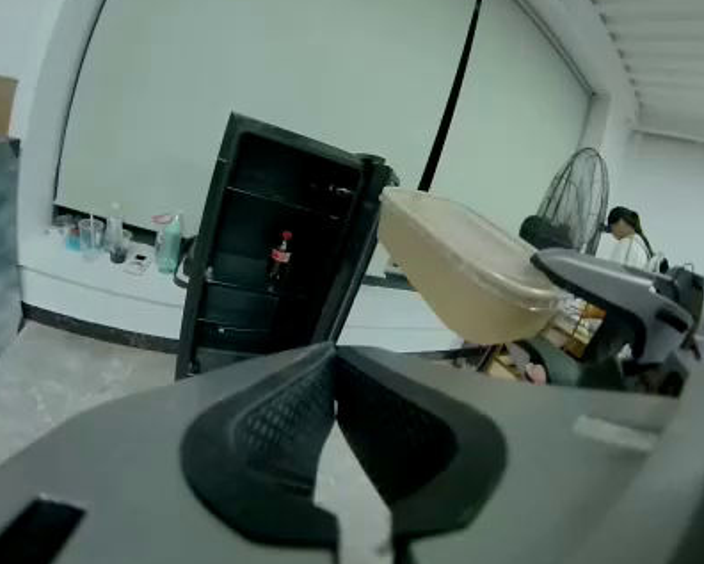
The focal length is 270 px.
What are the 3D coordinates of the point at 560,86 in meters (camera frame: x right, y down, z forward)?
(1.830, -1.501, 1.575)

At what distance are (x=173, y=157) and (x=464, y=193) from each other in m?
1.593

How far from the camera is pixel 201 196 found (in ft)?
3.264

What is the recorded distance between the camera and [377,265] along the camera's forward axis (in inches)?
61.99

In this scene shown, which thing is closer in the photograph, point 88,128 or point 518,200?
point 88,128

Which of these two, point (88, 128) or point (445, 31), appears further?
point (445, 31)

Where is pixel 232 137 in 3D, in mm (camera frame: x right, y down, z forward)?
(-264, -309, 493)

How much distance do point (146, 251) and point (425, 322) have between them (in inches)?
63.19

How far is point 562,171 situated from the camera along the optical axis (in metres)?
1.963

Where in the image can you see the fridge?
(269, 258)

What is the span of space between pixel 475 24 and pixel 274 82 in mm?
1296

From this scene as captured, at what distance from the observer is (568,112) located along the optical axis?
5.697ft

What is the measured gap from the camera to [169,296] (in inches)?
38.77

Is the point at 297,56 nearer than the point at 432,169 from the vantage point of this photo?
Yes

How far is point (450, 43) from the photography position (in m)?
1.072

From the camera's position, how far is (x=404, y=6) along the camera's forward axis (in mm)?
886

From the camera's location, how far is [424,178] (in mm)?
1393

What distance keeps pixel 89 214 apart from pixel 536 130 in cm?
281.2

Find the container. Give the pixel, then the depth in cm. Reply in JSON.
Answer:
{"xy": [464, 267], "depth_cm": 15.4}
